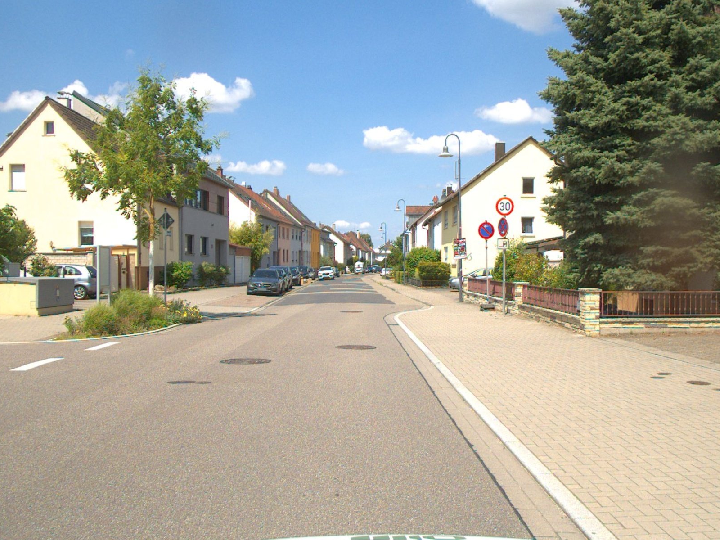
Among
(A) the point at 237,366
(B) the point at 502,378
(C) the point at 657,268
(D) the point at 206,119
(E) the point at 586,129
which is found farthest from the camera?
(D) the point at 206,119

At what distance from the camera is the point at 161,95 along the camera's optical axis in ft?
67.1

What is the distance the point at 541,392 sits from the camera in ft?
29.1

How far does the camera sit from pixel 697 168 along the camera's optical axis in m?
15.8

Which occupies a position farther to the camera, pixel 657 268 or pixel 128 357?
pixel 657 268

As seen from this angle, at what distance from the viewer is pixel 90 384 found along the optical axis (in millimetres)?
9566

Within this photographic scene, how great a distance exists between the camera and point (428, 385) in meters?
9.62

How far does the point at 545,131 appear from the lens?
60.5 feet

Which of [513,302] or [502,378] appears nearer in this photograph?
[502,378]

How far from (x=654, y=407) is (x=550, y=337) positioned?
310 inches

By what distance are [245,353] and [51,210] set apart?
3070 cm

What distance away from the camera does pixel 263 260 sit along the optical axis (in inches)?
3025

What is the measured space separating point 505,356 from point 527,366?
4.41 feet

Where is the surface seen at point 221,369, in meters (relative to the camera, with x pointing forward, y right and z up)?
(11.00, -2.09, -1.43)

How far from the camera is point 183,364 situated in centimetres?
1157

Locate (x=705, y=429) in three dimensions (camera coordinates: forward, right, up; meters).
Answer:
(6.66, 3.18, -1.41)

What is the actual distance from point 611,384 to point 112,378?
267 inches

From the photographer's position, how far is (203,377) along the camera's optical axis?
33.4 ft

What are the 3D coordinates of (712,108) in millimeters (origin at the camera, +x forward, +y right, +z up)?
(16165, 7902, 3449)

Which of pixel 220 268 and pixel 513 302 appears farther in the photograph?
pixel 220 268

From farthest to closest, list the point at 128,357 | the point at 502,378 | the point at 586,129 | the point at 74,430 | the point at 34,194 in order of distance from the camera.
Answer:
the point at 34,194 → the point at 586,129 → the point at 128,357 → the point at 502,378 → the point at 74,430

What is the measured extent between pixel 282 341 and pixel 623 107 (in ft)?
29.8

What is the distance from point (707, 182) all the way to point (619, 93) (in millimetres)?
2740
